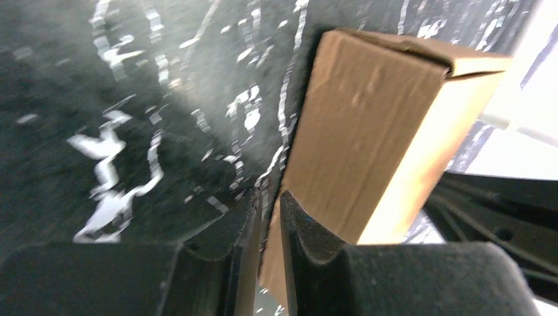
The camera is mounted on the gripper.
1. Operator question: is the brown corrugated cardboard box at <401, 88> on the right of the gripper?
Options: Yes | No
Yes
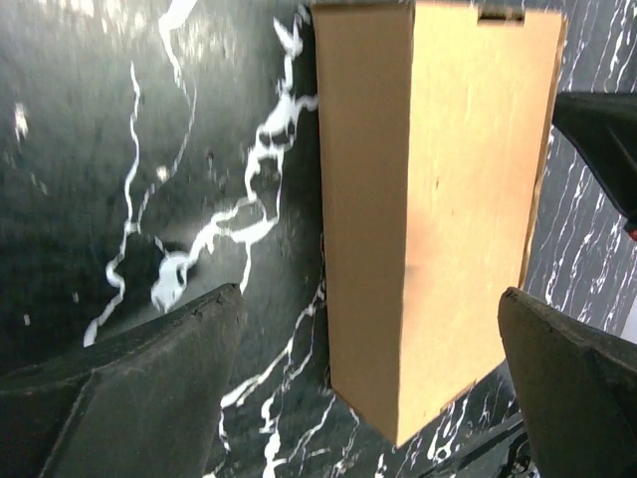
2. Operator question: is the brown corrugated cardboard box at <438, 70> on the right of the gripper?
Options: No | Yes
Yes
